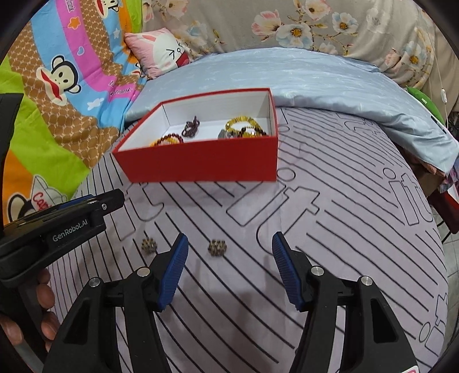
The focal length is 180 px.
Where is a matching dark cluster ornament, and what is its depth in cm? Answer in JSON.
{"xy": [217, 248], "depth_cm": 16.6}
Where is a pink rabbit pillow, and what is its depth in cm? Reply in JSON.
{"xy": [158, 51], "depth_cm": 65.1}
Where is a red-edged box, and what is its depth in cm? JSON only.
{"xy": [204, 157], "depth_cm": 19.9}
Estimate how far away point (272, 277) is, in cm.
14.7
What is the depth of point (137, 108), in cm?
42.2
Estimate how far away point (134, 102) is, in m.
0.468
